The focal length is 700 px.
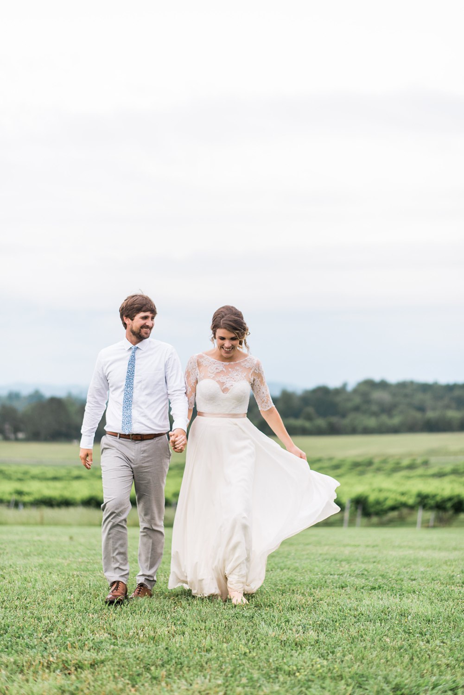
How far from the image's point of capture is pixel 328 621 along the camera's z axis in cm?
535

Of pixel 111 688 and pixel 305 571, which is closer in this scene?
pixel 111 688

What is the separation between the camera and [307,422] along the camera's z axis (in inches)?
3076

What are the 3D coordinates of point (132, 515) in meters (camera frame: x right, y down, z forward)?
(-3.59, 6.08, 25.31)

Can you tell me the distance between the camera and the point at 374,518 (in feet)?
120

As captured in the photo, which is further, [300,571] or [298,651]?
[300,571]

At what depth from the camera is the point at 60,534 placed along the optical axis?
1574 centimetres

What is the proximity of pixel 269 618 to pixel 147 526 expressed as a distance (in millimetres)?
1652

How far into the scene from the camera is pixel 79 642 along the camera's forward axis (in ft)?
15.4

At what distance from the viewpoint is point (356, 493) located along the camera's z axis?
119 feet

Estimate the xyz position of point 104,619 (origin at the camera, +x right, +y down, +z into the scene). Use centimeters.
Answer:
(-96, 205, 527)

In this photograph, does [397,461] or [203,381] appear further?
[397,461]

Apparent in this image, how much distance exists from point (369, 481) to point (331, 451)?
47.3 ft

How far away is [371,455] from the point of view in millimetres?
68938

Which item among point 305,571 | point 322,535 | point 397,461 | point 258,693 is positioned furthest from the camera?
point 397,461

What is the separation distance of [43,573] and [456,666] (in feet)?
15.9

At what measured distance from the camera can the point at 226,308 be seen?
6.71 m

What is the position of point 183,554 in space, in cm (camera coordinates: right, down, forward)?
(-46, 198, 668)

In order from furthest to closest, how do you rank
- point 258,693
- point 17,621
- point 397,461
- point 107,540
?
1. point 397,461
2. point 107,540
3. point 17,621
4. point 258,693

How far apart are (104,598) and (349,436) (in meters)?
71.7

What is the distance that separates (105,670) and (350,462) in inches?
2511

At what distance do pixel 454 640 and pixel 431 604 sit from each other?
119cm

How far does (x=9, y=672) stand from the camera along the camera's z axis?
167 inches
